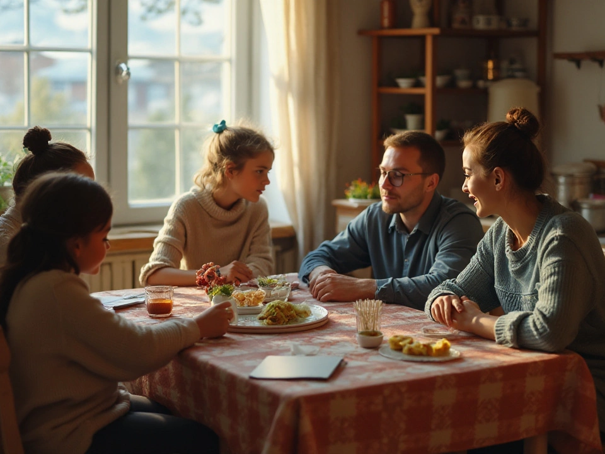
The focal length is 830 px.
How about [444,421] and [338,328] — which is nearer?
[444,421]

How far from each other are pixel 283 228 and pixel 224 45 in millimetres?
1011

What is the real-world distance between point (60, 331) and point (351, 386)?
2.10 feet

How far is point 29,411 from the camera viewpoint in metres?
1.78

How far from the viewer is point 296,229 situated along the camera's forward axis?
4.20 metres

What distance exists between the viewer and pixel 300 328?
212 cm

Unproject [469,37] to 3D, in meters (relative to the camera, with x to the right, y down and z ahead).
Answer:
(0.92, -1.05, 4.57)

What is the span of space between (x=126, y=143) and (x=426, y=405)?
2658mm

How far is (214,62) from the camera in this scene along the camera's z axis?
14.0ft

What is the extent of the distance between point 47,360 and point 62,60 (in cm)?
240

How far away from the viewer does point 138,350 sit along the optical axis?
182 cm

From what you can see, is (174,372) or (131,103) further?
(131,103)

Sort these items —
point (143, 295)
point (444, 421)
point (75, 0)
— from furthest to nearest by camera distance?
1. point (75, 0)
2. point (143, 295)
3. point (444, 421)

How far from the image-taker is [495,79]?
4.32m

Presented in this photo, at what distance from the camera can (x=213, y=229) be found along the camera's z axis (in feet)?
9.98

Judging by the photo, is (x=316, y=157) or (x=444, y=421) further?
(x=316, y=157)

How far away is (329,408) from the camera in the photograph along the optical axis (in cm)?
161

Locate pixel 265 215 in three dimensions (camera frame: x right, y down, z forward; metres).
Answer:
(-0.14, -0.04, 3.16)

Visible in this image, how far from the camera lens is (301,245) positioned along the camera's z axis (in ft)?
13.8

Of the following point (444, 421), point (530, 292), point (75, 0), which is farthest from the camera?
point (75, 0)

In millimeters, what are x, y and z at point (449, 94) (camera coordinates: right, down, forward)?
(816, -736, 4612)

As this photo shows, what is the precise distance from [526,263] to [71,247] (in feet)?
3.74

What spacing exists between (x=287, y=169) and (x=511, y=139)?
210 cm
